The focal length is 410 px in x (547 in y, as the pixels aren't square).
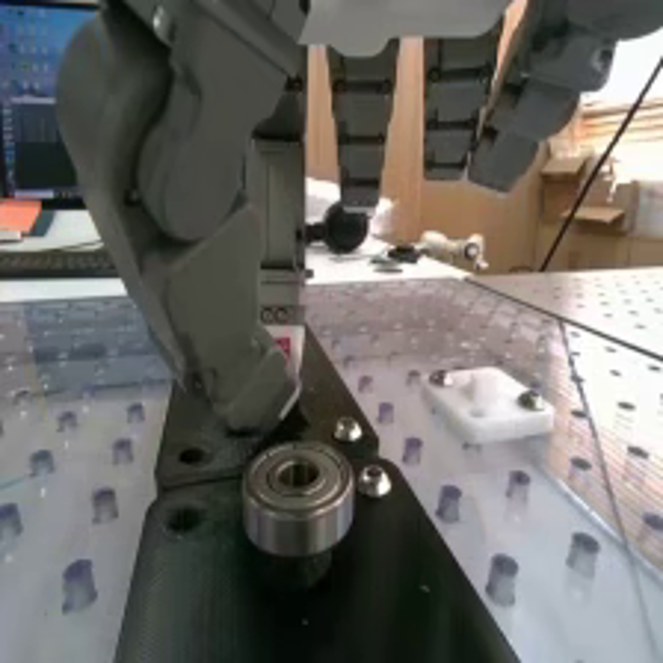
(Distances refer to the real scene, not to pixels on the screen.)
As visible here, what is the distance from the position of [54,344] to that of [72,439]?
110mm

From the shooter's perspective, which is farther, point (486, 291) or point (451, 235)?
point (451, 235)

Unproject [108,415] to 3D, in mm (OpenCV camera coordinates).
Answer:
(-93, 26, 164)

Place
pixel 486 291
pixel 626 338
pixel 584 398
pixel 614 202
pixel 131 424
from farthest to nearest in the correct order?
pixel 614 202
pixel 486 291
pixel 626 338
pixel 584 398
pixel 131 424

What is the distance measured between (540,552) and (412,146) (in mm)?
2769

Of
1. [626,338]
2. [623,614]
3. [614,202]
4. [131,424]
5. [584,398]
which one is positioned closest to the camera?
[623,614]

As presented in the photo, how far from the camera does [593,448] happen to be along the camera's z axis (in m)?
0.15

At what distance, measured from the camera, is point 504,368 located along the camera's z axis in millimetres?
208

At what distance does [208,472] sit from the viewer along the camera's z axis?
116 millimetres

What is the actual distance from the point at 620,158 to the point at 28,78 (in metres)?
3.09

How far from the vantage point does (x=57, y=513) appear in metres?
0.12

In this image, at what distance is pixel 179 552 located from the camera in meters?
0.09

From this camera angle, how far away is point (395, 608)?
0.260 feet

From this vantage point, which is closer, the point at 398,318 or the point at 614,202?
the point at 398,318

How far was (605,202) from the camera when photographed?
2.67m

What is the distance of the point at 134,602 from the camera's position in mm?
80

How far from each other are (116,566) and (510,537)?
0.10 metres

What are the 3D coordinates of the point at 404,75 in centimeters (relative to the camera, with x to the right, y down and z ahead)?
(43.3, -121.9, 256.3)

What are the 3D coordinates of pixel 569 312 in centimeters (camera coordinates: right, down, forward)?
(17.9, -1.0, 30.9)

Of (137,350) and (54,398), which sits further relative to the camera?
(137,350)

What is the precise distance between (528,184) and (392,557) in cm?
345.1

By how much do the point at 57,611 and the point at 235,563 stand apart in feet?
0.13

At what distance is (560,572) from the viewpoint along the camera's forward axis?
98 millimetres
